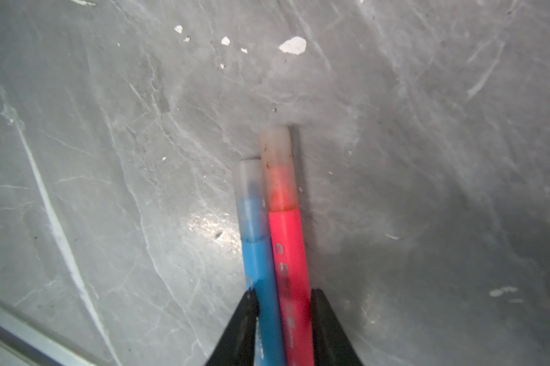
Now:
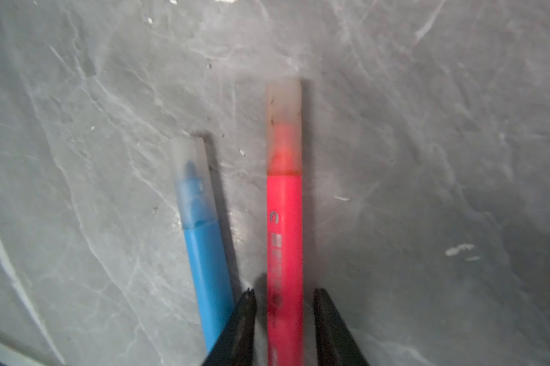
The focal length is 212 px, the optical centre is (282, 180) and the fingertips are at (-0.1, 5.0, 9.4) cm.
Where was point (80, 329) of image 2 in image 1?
[141, 341]
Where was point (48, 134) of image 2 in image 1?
[122, 162]
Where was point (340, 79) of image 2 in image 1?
[396, 129]
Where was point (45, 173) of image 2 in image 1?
[117, 197]
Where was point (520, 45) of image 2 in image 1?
out of view
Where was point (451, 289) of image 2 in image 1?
[494, 328]
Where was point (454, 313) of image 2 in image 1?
[496, 351]
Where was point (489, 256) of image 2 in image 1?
[531, 299]
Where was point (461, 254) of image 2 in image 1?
[504, 296]
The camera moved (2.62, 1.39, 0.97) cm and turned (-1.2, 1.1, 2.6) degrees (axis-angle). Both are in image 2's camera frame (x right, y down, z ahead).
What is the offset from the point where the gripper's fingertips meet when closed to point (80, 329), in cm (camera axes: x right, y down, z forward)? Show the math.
In image 1: (141, 341)
Lens distortion: small
Corrected for the turn = (141, 341) rotated by (1.2, -1.1, -2.6) degrees = (145, 342)
Disparity in x = 145 − 80 = 65 px
Pixels from centre = 145 − 282 = -137 px
Depth = (focal length × move right − pixels from centre × move ahead) / disparity = (212 × 2.62 − (-137) × 0.97) / 65 = (555.44 − (-132.89)) / 65 = 688.33 / 65 = 10.6 cm
Right of the camera ≈ -10.1 cm
Down from the camera ≈ 7.0 cm
From the fingertips = (right, down, depth) − fingertips = (-10.1, 7.0, 10.6) − (-0.1, 5.0, 9.4) = (-10.0, 2.0, 1.2) cm
Between the fingers? no
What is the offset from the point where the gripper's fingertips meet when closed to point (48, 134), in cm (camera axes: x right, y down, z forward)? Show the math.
In image 1: (122, 162)
Lens distortion: small
Corrected for the turn = (122, 162) rotated by (1.2, -1.1, -2.6) degrees = (114, 165)
Disparity in x = 114 − 48 = 66 px
Pixels from centre = 114 − 282 = -168 px
Depth = (focal length × move right − pixels from centre × move ahead) / disparity = (212 × 2.62 − (-168) × 0.97) / 66 = (555.44 − (-162.96)) / 66 = 718.4 / 66 = 10.9 cm
Right of the camera ≈ -12.1 cm
Down from the camera ≈ -2.2 cm
From the fingertips = (right, down, depth) − fingertips = (-12.1, -2.2, 10.9) − (-0.1, 5.0, 9.4) = (-12.0, -7.2, 1.5) cm
Between the fingers? no
